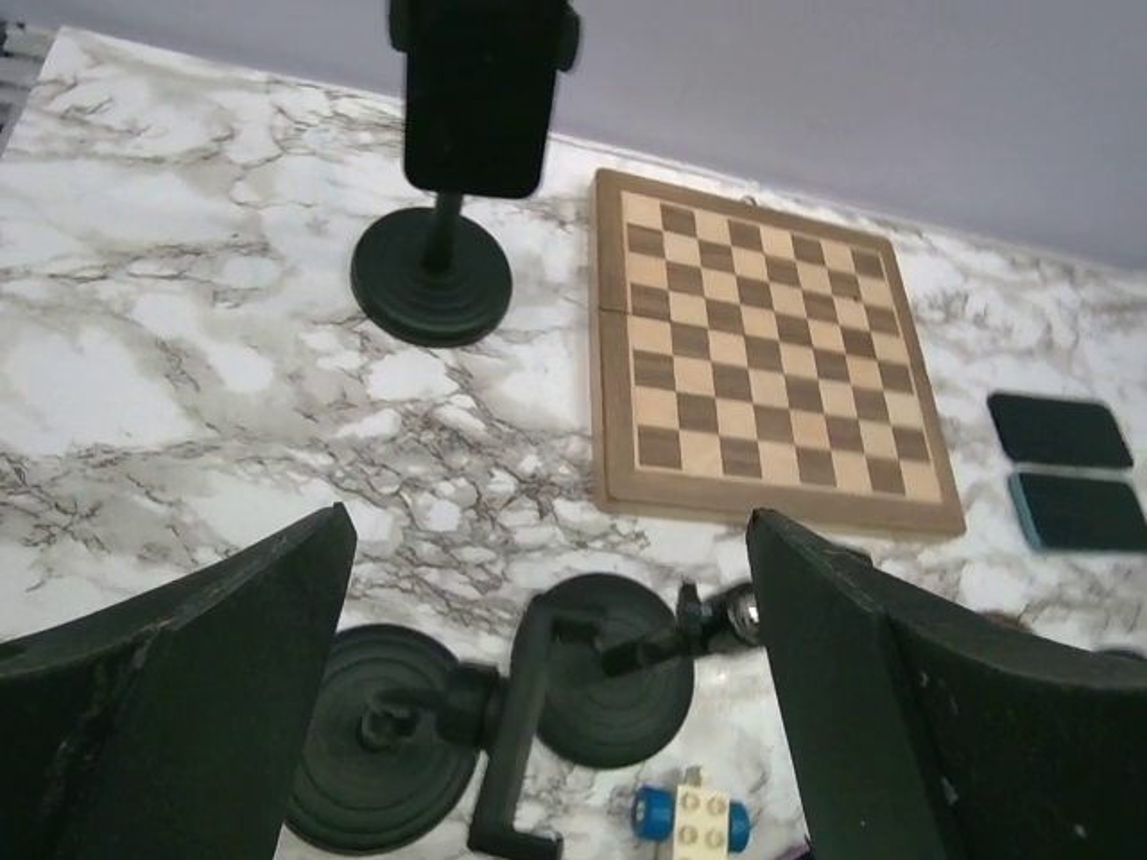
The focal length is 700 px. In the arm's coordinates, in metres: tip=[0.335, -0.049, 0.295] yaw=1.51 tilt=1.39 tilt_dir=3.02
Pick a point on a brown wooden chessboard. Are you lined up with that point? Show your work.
Brown wooden chessboard: at (762, 377)
Going straight down, the gripper lands at: (413, 706)
Gap right in the image ≈ 0.227 m
Gap up in the image ≈ 0.238 m
Image right, in the arm's axes = (cos(yaw), sin(yaw)) = (cos(1.51), sin(1.51)) = (0.061, 0.998)
Image up, in the arm's axes = (-sin(yaw), cos(yaw)) = (-0.998, 0.061)
Move = gap right × image right + gap up × image up = 0.227 × (0.061, 0.998) + 0.238 × (-0.998, 0.061) = (-0.224, 0.241) m
Goal = tip + move = (0.335, -0.049) + (-0.224, 0.241) = (0.111, 0.192) m
Distance to move = √((-0.224)² + 0.241²) = 0.329 m
Lined up (within 0.02 m)? 0.329 ≥ 0.02, so no
